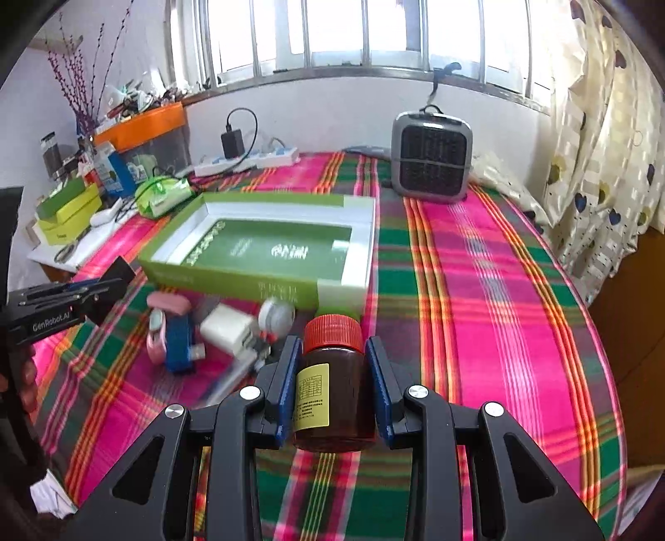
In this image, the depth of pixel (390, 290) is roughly 22.4 cm.
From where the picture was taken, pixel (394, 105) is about 47.2 cm away.
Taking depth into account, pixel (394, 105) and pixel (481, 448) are 61.9 cm apart.
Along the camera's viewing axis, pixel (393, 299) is 21.6 cm out.
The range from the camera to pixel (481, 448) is 5.2 cm.
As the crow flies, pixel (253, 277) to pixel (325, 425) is 14.1 cm.
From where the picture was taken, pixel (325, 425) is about 7.5 cm away.
